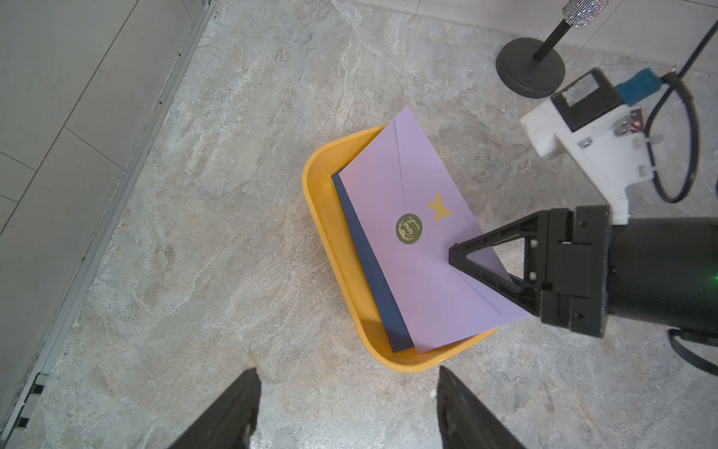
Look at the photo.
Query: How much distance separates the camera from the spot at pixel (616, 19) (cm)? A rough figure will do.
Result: 43 cm
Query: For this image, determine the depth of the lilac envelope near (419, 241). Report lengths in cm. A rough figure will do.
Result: 27 cm
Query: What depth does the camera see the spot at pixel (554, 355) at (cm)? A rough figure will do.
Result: 30 cm
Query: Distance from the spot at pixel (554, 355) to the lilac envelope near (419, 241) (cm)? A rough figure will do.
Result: 22 cm
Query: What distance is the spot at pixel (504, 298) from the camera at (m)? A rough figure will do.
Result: 0.22 m
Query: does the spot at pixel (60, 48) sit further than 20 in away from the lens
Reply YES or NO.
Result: NO
